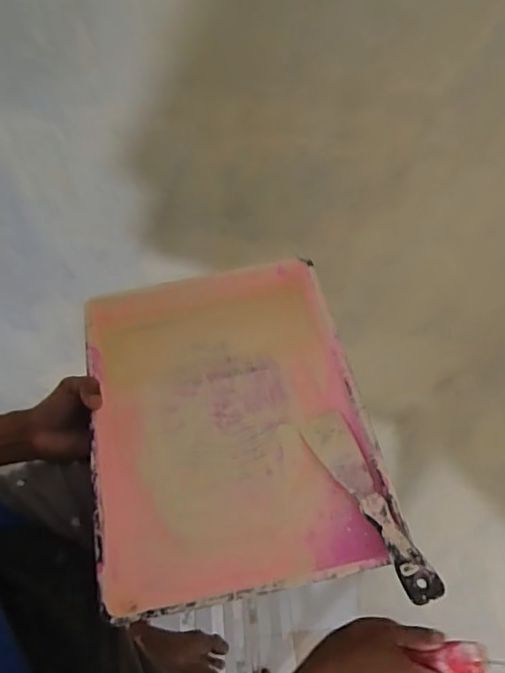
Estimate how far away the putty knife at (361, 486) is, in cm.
47.4
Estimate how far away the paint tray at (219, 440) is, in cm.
54.0
